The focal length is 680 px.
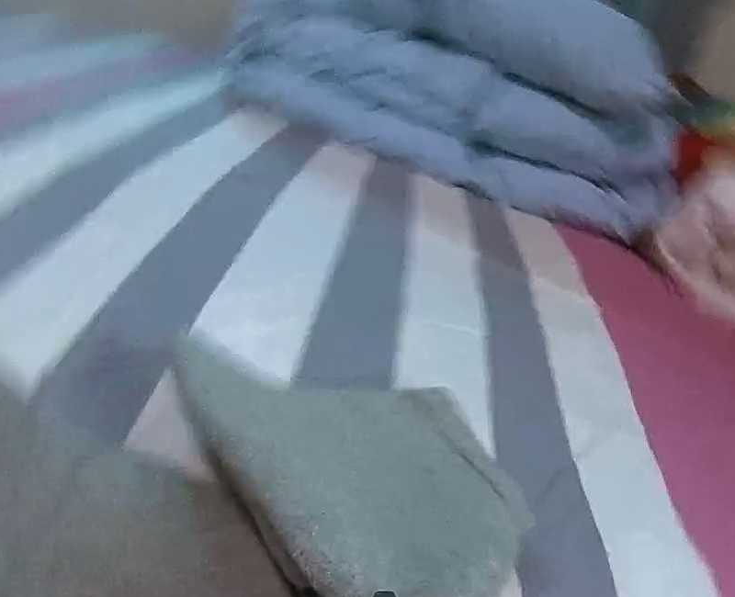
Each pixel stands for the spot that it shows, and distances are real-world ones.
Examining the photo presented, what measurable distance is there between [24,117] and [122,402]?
0.393 metres

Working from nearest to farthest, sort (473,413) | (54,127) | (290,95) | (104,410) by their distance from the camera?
(104,410)
(473,413)
(54,127)
(290,95)

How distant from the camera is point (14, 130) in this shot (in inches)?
18.78

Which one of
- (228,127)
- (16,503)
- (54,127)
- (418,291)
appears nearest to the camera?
(16,503)

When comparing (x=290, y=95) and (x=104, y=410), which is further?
(x=290, y=95)

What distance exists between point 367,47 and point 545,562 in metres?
0.636

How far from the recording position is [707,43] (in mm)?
1507

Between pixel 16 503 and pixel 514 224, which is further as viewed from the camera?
pixel 514 224

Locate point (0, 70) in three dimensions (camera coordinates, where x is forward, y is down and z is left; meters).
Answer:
(0.659, -0.274, 0.396)

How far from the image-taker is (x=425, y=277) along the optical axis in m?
0.439

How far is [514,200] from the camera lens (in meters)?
0.723

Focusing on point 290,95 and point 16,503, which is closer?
point 16,503

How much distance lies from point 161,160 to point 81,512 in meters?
0.357

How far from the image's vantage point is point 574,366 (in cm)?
40.6

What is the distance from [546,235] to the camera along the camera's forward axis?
654 millimetres

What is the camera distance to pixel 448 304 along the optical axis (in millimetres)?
416

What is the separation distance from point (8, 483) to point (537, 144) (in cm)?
68.6

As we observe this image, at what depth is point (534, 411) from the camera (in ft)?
1.099

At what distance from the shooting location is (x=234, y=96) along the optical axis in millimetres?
749

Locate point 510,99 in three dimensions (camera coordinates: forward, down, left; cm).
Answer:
(74.1, -22.8, -15.8)

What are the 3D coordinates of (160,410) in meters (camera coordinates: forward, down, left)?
(0.234, 0.038, 0.074)

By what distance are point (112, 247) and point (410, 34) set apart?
0.522m
